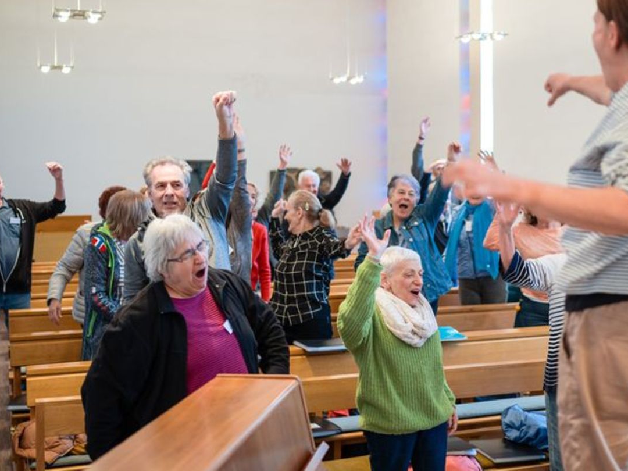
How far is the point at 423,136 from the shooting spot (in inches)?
308

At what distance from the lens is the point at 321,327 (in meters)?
5.14

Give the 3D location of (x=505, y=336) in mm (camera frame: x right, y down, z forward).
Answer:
(1050, 558, 4694)

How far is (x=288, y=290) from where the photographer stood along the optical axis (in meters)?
5.13

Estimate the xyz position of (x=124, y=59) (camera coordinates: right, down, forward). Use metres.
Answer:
(-3.03, -2.81, 13.90)

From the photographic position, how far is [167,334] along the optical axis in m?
2.71

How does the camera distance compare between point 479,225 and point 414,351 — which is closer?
point 414,351

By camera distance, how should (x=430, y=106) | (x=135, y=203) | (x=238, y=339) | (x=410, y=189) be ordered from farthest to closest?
(x=430, y=106) > (x=410, y=189) > (x=135, y=203) > (x=238, y=339)

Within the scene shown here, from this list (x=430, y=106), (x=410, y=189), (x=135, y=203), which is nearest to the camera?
(x=135, y=203)

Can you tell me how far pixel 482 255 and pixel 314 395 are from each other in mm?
2859

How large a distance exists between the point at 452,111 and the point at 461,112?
26 centimetres

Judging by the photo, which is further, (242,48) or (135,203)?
(242,48)

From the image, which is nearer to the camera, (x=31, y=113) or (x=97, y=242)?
(x=97, y=242)

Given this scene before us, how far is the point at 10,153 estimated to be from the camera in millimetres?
13350

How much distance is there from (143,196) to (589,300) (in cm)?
311

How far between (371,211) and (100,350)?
491 inches

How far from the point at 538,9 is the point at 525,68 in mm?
742

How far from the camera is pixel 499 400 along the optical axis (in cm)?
483

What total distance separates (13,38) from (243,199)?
10.6 metres

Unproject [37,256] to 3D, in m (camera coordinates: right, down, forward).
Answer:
(-3.89, 0.30, 12.30)

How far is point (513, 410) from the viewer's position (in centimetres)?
431

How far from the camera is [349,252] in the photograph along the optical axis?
5003 millimetres

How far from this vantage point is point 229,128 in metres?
3.40
